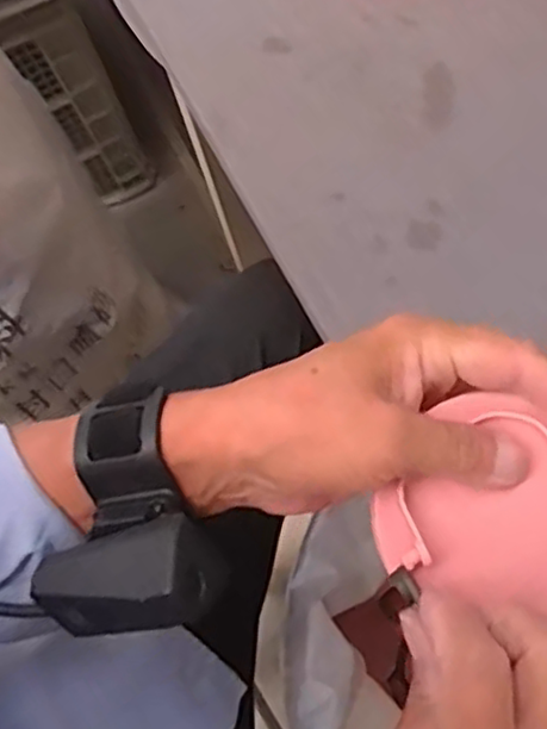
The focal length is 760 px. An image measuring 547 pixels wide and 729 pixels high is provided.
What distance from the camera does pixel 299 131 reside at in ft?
1.50

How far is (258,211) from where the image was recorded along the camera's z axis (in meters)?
0.45

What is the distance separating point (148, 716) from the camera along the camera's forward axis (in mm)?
443

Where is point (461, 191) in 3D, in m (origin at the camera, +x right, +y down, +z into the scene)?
(0.111, -0.102, 0.432)

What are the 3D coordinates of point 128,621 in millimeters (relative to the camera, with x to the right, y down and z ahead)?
(-50, 89, 281)

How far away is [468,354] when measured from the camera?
28.4cm

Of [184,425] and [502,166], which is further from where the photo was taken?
[502,166]

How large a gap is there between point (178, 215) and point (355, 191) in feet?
2.80

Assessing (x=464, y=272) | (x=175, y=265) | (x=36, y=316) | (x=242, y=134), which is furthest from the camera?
(x=175, y=265)

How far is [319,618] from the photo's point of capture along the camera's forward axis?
1.949 ft

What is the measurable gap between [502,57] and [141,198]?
2.951ft

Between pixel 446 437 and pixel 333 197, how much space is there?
211 millimetres

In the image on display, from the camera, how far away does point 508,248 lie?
0.42m

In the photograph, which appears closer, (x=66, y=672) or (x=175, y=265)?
(x=66, y=672)

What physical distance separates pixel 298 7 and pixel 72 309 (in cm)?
35.3

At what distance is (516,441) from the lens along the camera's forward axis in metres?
0.29

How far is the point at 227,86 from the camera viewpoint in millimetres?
480

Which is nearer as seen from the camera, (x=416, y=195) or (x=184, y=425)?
(x=184, y=425)

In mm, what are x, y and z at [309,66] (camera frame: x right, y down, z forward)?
(23, -188, 468)

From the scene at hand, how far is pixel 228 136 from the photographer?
0.47 m

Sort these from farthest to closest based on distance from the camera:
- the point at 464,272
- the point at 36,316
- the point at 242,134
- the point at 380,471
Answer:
the point at 36,316 → the point at 242,134 → the point at 464,272 → the point at 380,471

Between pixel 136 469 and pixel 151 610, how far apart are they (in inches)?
2.03

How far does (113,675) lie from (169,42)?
400 millimetres
